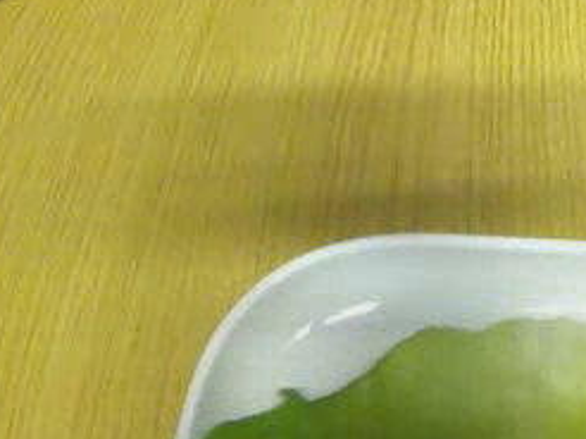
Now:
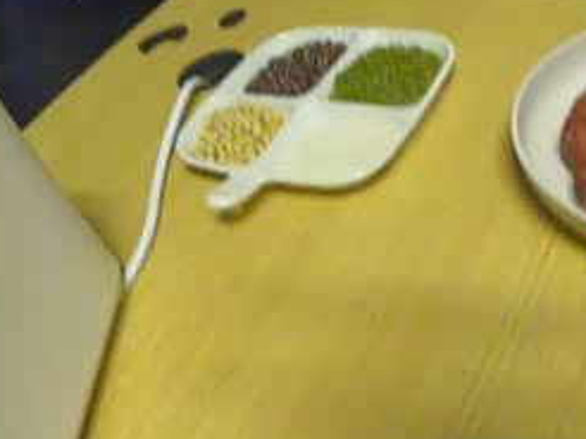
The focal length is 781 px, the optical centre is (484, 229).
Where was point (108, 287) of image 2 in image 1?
out of view
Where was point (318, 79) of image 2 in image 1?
out of view
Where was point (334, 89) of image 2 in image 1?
out of view
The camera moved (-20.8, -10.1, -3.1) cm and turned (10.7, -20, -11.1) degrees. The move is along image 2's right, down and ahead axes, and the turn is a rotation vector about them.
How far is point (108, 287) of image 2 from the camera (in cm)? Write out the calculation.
In image 1: out of view, so can't triangulate
Estimated depth: about 37.2 cm
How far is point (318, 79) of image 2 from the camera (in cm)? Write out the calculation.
In image 1: out of view, so can't triangulate
Estimated depth: about 49.6 cm
